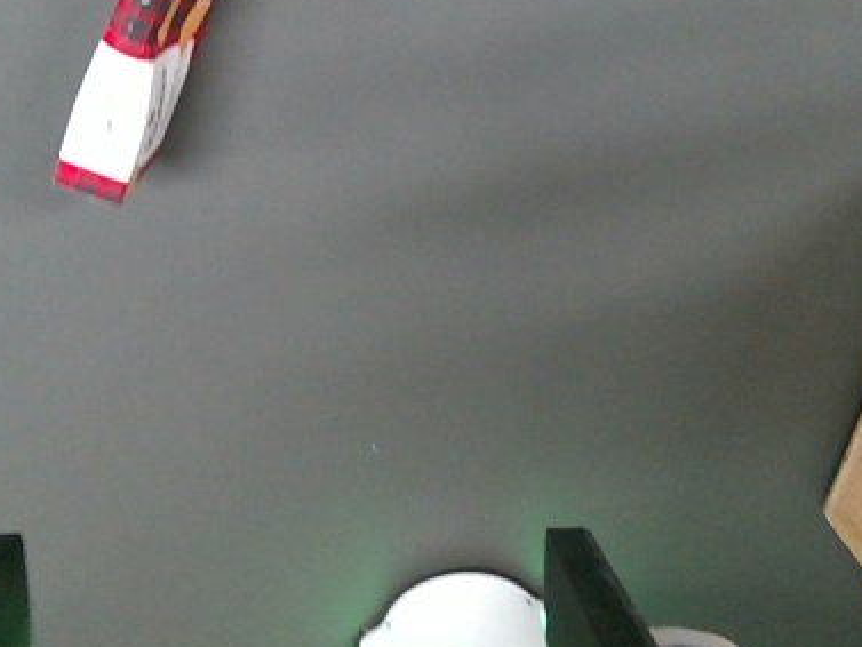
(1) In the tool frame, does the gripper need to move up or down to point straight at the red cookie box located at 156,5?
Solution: up
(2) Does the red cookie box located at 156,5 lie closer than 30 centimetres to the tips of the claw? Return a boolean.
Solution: false
